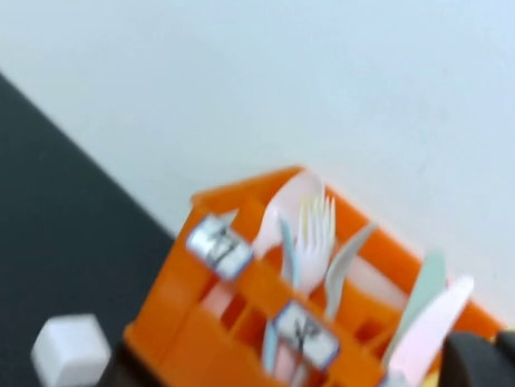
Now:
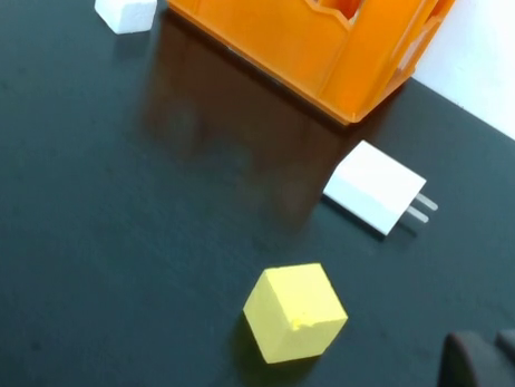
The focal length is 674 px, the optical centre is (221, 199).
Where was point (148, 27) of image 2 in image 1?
[94, 384]
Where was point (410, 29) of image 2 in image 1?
out of view
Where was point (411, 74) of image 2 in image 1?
out of view
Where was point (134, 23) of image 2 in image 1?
[75, 382]
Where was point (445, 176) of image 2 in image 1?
out of view
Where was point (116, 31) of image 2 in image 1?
out of view
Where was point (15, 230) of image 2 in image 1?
out of view
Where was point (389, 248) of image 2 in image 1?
out of view
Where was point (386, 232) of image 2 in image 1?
out of view
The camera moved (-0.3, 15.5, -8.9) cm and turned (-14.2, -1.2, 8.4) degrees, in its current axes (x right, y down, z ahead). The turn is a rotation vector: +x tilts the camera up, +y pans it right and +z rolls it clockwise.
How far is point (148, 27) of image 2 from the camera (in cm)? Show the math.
Match in image 1: (94, 384)
Lens distortion: small
With the camera's turn undone = (94, 384) rotated by (14.2, 1.2, -8.4) degrees = (128, 227)
Parallax in y = 227 − 27 = 200 px
Pixels from centre = 227 − 199 = 28 px
Depth = (focal length × move down − pixels from centre × move ahead) ÷ parallax = (674 × 15.5 − 28 × (-8.9)) ÷ 200 = (10447 − (-249.2)) ÷ 200 = 10696.2 ÷ 200 = 53.5 cm
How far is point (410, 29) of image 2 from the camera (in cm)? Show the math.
Match in image 1: out of view, so can't triangulate
Estimated depth ≈ 47.9 cm
